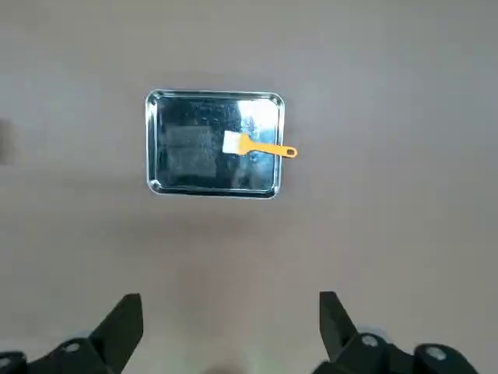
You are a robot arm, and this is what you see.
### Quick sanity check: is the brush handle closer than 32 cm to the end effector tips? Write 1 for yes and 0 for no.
0

